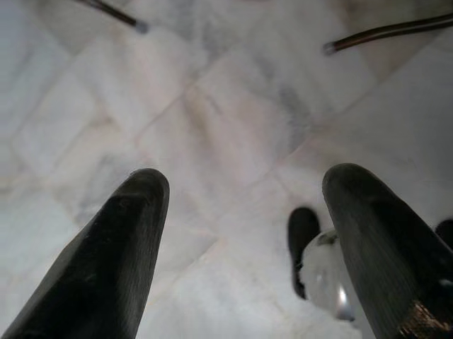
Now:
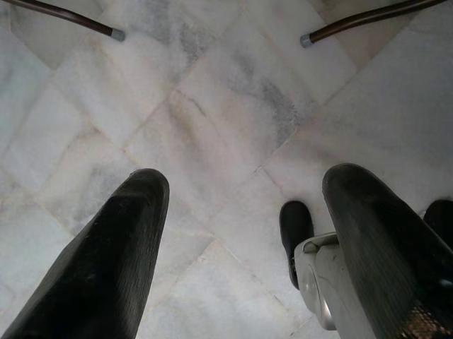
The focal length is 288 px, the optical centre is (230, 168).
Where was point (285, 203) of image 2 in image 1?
[294, 209]
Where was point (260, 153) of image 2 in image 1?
[273, 157]
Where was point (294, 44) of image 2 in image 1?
[316, 52]
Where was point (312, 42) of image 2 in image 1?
[336, 50]
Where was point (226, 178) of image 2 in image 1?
[236, 179]
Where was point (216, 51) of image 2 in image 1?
[237, 51]
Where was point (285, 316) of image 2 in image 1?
[284, 323]
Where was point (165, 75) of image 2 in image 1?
[185, 71]
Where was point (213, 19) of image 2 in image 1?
[237, 20]
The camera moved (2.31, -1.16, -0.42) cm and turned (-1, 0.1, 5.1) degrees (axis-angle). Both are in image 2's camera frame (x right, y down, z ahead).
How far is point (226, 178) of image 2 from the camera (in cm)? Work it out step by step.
In image 1: (236, 179)
Lens distortion: small
With the camera's turn undone = (236, 179) rotated by (1, -0.1, -5.1) degrees = (236, 173)
Disparity in x = 236 - 226 = 10 px
Pixels from centre = 236 - 230 = 6 px
Depth = (focal length * move right - pixels from centre * move ahead) / disparity = (288 * 2.31 - 6 * (-0.42)) / 10 = (665.28 - (-2.52)) / 10 = 667.8 / 10 = 66.8 cm
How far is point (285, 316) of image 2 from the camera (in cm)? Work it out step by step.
In image 1: (284, 323)
Lens distortion: small
With the camera's turn undone = (284, 323) rotated by (1, -0.1, -5.1) degrees = (296, 311)
Disparity in x = 296 - 285 = 11 px
Pixels from centre = 296 - 230 = 66 px
Depth = (focal length * move right - pixels from centre * move ahead) / disparity = (288 * 2.31 - 66 * (-0.42)) / 11 = (665.28 - (-27.72)) / 11 = 693 / 11 = 63.0 cm
